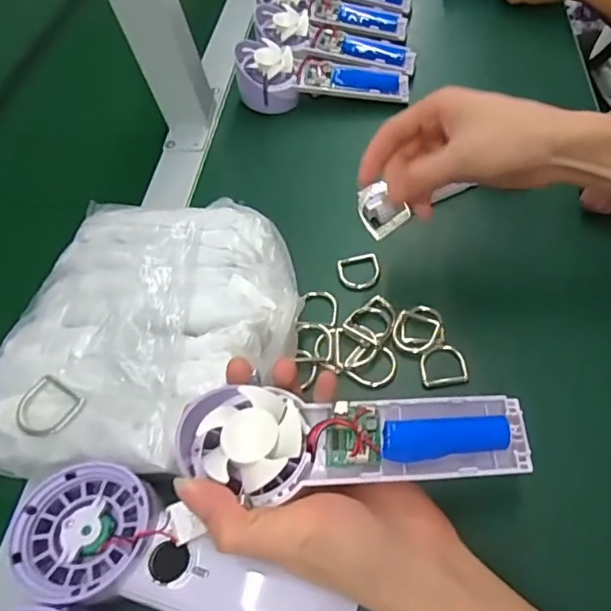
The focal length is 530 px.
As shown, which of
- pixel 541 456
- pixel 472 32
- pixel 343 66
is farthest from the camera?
pixel 472 32

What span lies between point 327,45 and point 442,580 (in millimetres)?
519

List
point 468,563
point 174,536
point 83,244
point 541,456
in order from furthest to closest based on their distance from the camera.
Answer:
point 83,244 > point 541,456 > point 174,536 > point 468,563

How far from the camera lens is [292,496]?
10.37 inches

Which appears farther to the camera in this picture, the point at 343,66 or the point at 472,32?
the point at 472,32

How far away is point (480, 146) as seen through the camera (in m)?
0.309

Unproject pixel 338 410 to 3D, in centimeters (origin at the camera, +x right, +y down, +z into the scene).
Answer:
(2.1, 5.4, 28.4)

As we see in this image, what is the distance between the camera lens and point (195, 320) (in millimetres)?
371

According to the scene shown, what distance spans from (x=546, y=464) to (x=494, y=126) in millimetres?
248

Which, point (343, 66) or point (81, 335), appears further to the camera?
point (343, 66)

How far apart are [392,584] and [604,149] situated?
27.4 cm

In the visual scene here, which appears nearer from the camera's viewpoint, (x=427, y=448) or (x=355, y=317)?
(x=427, y=448)

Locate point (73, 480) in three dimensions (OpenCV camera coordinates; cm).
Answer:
(-11.6, 9.0, 31.7)

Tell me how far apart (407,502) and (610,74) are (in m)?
0.702

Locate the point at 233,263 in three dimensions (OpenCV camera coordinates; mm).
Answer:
(-46, -31, 390)

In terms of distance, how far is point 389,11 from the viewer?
1.974ft

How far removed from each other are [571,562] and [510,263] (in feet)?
0.755

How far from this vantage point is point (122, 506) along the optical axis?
31.0 centimetres

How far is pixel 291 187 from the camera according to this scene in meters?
0.544

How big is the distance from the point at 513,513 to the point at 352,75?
427 mm

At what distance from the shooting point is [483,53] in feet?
2.036

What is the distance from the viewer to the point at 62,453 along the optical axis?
34.6 cm

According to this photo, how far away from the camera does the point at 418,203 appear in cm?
34.6
